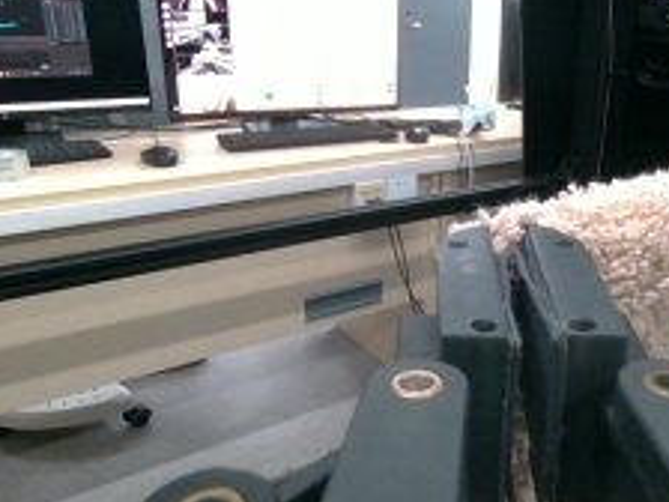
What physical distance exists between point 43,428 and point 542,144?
1.441m

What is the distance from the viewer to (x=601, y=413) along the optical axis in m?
0.074

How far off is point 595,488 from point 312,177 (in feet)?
4.396

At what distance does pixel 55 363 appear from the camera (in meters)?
1.340

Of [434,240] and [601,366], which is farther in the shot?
[434,240]

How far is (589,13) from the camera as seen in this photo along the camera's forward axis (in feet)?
4.047

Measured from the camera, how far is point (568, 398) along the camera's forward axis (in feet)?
0.247

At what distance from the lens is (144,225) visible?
1286 mm

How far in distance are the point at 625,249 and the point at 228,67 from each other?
1586mm

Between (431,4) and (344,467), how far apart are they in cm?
400.5

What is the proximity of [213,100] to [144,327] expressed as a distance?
57.5cm

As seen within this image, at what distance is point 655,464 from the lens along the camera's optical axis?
0.186 ft

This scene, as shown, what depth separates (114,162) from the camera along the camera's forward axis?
55.41 inches

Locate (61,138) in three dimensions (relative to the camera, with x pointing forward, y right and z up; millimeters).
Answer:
(1570, -604, 253)

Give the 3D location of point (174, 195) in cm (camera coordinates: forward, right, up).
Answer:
(127.7, -29.1, 10.4)

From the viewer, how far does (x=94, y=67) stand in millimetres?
1552

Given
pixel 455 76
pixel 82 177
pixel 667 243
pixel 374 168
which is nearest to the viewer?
pixel 667 243

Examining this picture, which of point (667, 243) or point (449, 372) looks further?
point (667, 243)

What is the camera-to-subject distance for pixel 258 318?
1505 mm

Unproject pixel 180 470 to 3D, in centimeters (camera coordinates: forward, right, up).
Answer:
(161.6, -35.5, -52.1)

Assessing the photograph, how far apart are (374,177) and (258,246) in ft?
1.584

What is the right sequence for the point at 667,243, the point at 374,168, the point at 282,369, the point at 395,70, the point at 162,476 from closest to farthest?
the point at 667,243 → the point at 374,168 → the point at 162,476 → the point at 395,70 → the point at 282,369

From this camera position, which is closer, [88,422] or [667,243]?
[667,243]
